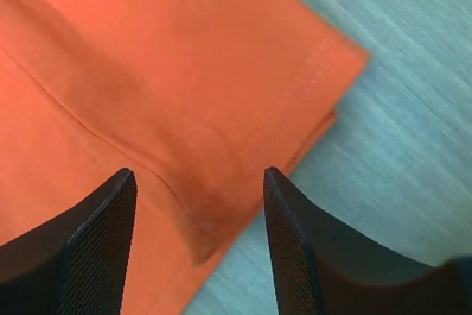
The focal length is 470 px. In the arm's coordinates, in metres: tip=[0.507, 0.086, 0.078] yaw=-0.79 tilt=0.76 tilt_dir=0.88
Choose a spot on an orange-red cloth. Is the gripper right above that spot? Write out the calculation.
Orange-red cloth: pixel (48, 30)
Where the gripper would land: (214, 148)
Offset right in the picture ≈ -0.071 m
Offset up in the picture ≈ 0.051 m
Picture right, in the arm's axes = (cos(yaw), sin(yaw)) = (cos(-0.79), sin(-0.79)) = (0.704, -0.710)
Picture up, in the arm's axes = (-sin(yaw), cos(yaw)) = (0.710, 0.704)
Move = offset right × picture right + offset up × picture up = -0.071 × (0.704, -0.710) + 0.051 × (0.710, 0.704) = (-0.014, 0.086) m
New position = tip + move = (0.507, 0.086) + (-0.014, 0.086) = (0.493, 0.172) m
Length of the move = √((-0.014)² + 0.086²) = 0.087 m
Lined up (within 0.02 m)? 0.087 ≥ 0.02, so no
